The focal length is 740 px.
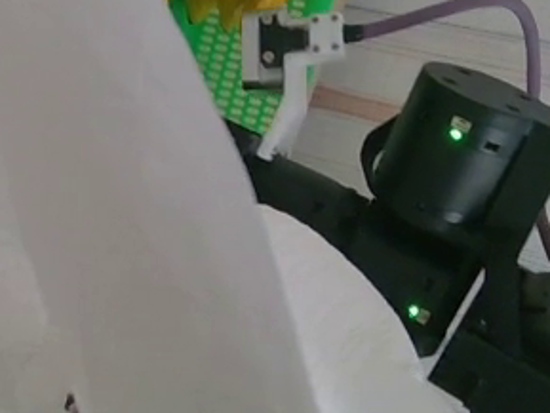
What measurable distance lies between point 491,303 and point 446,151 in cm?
6.6

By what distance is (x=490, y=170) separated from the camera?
12.68 inches

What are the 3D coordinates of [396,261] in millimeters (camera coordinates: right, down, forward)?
(52, 24, 342)

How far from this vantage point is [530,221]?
12.88 inches

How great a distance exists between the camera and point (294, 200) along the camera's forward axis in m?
0.356

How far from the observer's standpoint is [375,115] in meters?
0.902

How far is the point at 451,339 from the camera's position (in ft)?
1.078

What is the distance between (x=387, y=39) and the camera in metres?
0.910

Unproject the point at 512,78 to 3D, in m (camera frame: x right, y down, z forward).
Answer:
(0.257, -0.142, 0.864)

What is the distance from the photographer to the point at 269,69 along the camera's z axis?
36.7cm

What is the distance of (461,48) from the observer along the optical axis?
2.902 ft

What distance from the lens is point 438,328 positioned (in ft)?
1.107

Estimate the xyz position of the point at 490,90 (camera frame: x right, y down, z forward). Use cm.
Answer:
(9.0, -5.0, 33.3)

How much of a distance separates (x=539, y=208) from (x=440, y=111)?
0.056 meters
